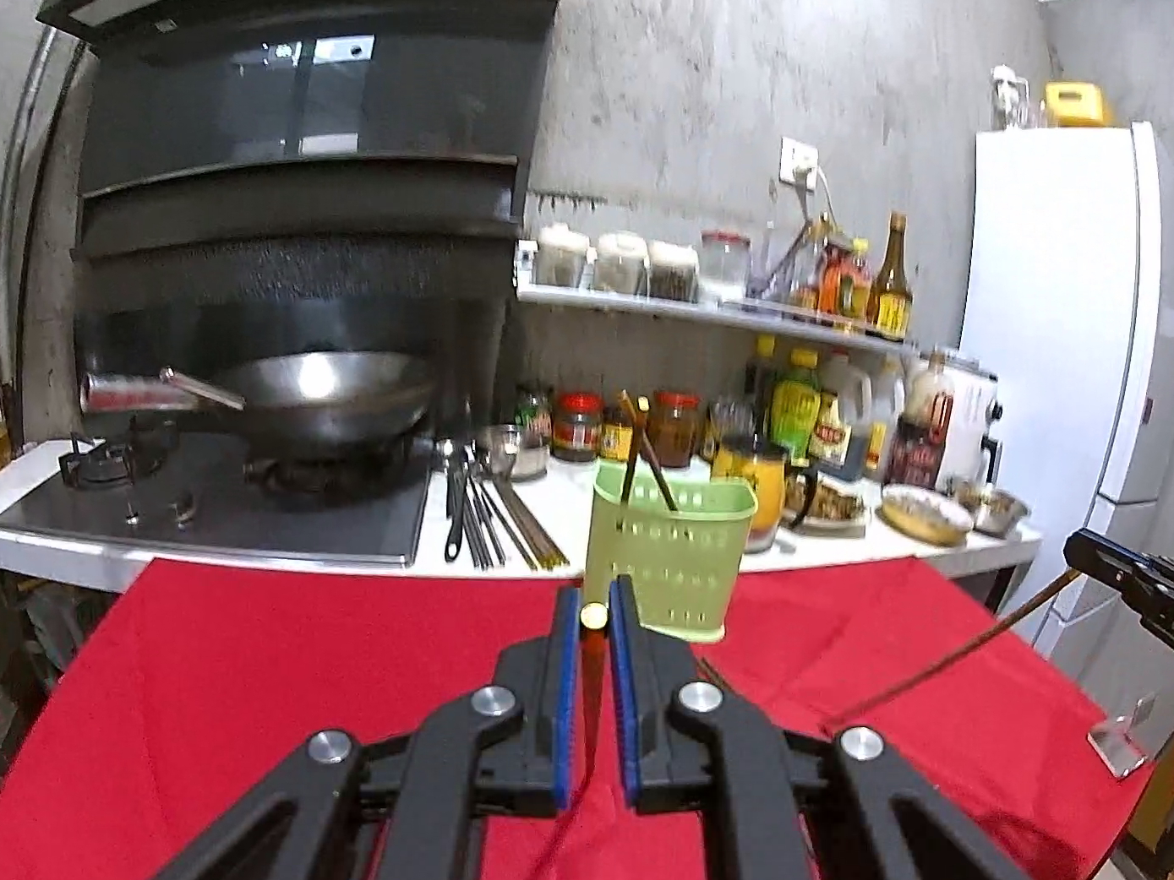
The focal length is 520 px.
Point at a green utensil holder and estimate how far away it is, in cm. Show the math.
Pixel: (680, 559)
Opposite edges: (588, 542), (738, 563)
Apparent size = √((738 − 588)² + (563 − 542)²) = 151 px
Actual size ≈ 13.2 cm
Depth = focal length × actual size / apparent size = 520 × 13.2 / 151 = 45.5 cm
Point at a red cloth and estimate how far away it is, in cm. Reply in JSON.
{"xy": [206, 673], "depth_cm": 31.2}
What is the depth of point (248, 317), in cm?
73.9
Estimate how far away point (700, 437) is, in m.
0.989
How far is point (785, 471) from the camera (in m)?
0.612
